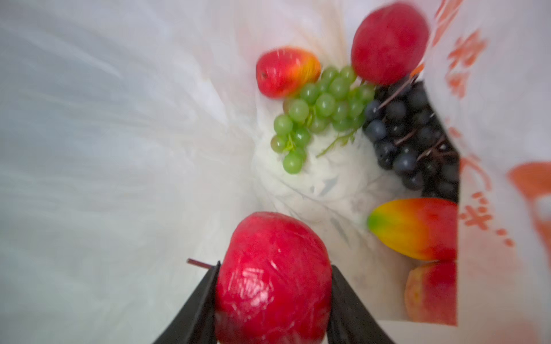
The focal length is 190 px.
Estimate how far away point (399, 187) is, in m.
0.200
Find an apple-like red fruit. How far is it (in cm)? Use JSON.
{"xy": [389, 41], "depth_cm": 14.8}
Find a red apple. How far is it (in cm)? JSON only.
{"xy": [272, 298], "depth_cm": 6.3}
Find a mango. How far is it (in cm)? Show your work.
Pixel: (285, 73)
Endpoints: (257, 84), (315, 55)
Apparent span = √((315 - 257)² + (84 - 55)²) = 65 px
Actual span ≈ 6.6 cm
Distance = focal length × actual span / apparent span = 190 × 6.6 / 65 = 19.3 cm
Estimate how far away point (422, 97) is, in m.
0.161
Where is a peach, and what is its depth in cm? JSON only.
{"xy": [432, 295], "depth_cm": 13.6}
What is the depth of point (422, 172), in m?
0.176
